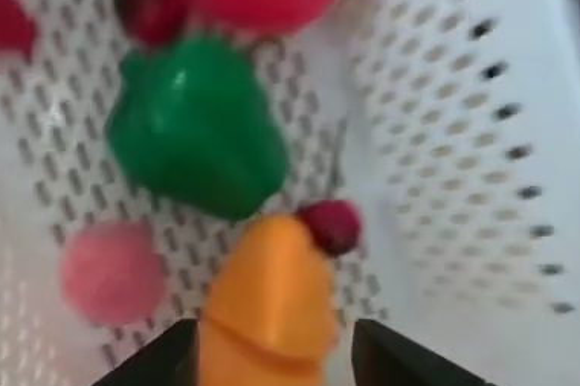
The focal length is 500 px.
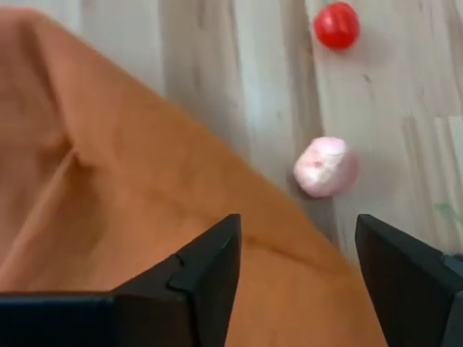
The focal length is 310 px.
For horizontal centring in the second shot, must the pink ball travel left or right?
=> Left.
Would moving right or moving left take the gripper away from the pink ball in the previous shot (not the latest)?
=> Right.
